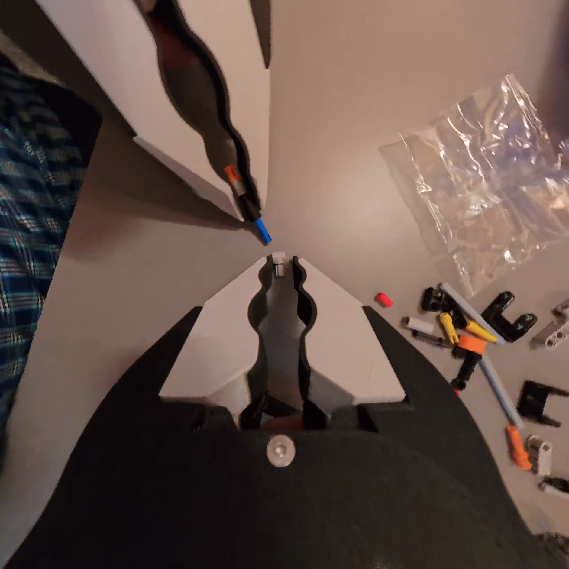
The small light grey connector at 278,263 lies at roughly 0.153 m from the camera.
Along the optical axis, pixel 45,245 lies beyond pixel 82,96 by 0.081 m.
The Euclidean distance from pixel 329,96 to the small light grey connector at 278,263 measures 0.111 m.
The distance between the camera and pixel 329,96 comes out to 0.154 m.
